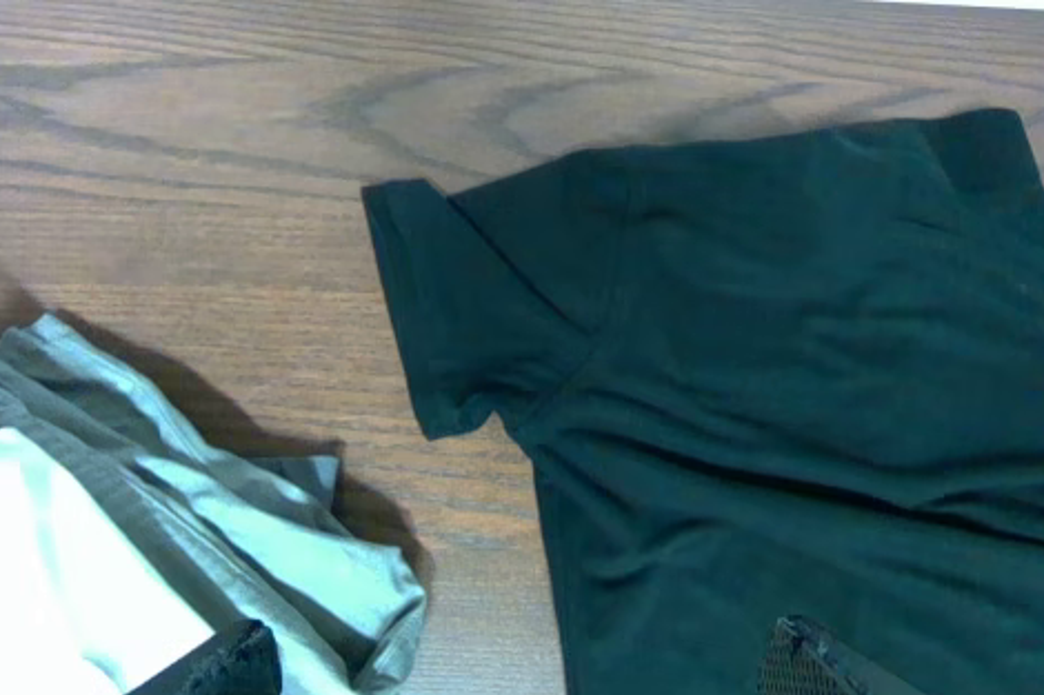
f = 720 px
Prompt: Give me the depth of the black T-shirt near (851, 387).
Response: 0.412 meters

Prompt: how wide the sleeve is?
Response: 0.130 meters

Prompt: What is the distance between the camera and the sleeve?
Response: 0.414 meters

